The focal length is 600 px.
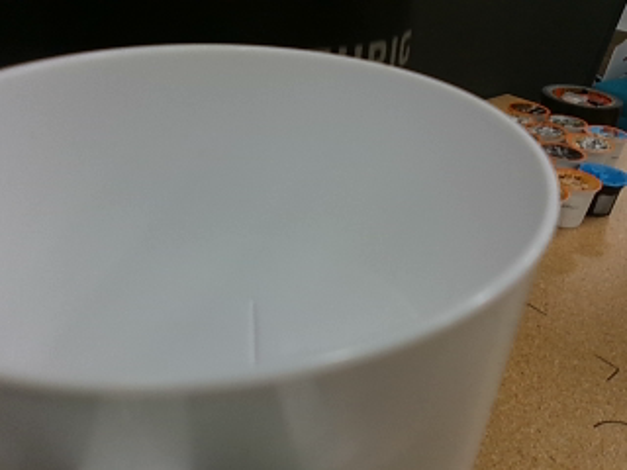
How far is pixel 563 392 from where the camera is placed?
0.39m

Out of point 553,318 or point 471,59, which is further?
point 471,59

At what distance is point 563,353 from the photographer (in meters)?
0.42

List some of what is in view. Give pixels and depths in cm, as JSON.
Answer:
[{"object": "dark keurig machine", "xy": [490, 49], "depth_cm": 83.1}]

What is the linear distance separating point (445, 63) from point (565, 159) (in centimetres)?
24.3

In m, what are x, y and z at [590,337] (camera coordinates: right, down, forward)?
(0.193, 0.075, 0.437)

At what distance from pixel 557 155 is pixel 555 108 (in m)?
0.17

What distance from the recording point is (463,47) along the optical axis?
79.4 centimetres

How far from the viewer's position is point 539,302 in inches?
18.52

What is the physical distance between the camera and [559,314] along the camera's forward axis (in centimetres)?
45.9

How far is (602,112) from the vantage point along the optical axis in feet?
2.48

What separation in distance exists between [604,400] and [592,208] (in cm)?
26.5

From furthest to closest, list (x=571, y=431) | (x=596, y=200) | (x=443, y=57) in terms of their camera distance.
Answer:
(x=443, y=57) → (x=596, y=200) → (x=571, y=431)

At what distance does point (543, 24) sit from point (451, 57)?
0.18 m

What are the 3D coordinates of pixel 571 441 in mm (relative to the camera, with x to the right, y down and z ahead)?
(144, 121, 352)

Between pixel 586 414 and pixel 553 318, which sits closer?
pixel 586 414

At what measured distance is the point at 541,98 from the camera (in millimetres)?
801

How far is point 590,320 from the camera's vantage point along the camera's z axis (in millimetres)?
455
